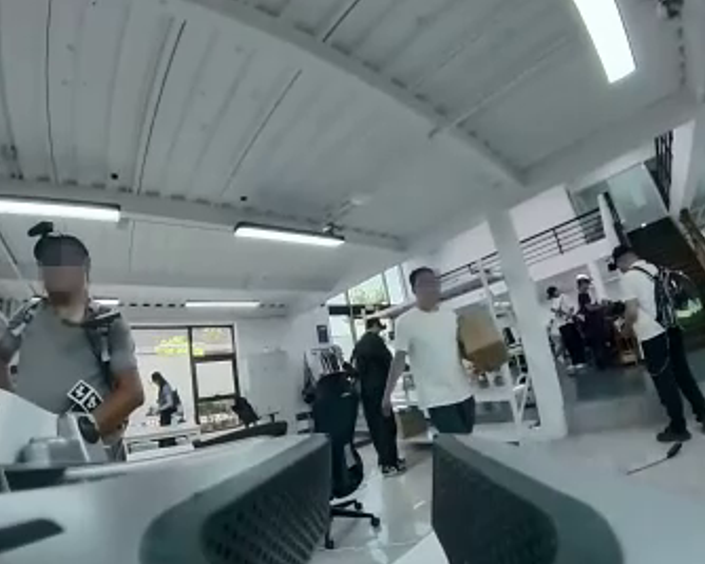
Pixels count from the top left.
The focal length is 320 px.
In this image, the depth of the spot at pixel (414, 155) is roughly 2.8m.
As for the spot at pixel (387, 205) and the spot at pixel (300, 108), the farther away is the spot at pixel (387, 205).
Relative to the camera, the spot at pixel (364, 527) sits at a depth of 2.1m.
The real-world distance between the spot at pixel (345, 531) and the spot at pixel (414, 155) is approximately 3.2m.
Measured from the camera, the spot at pixel (271, 184) is 3.0m away.
The distance from the camera to the spot at pixel (345, 531) is 2.0m.
